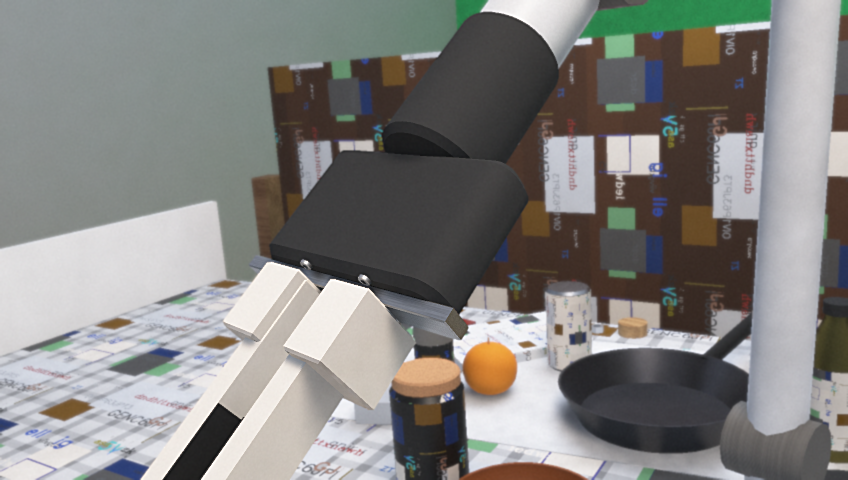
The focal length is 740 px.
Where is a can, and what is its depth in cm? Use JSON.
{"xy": [568, 323], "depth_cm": 106.3}
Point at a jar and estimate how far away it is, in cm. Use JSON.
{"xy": [429, 421], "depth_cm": 72.8}
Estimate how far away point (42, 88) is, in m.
3.521
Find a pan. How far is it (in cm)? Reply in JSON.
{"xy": [658, 394], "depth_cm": 98.2}
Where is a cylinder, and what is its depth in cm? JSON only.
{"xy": [632, 328], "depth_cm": 119.8}
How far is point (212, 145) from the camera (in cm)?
412.7
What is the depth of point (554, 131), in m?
1.522
